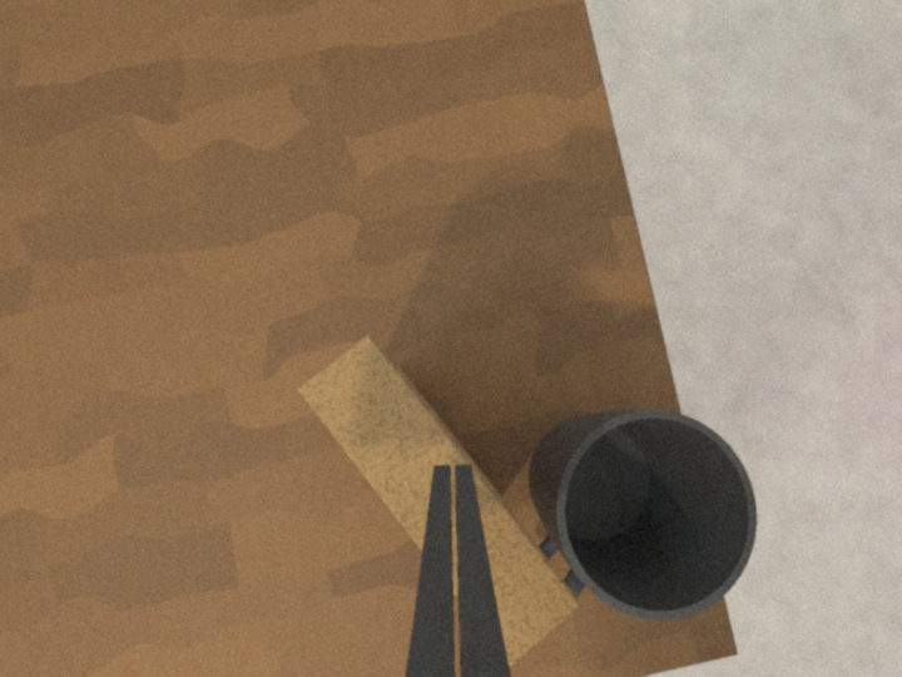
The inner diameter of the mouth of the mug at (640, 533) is 8.7 cm.
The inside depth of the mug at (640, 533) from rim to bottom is 9.7 cm.
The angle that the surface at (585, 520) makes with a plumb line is 90 degrees.
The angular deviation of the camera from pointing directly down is 7 degrees.
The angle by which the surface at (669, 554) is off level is 87 degrees.
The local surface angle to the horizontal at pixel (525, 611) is 0 degrees.
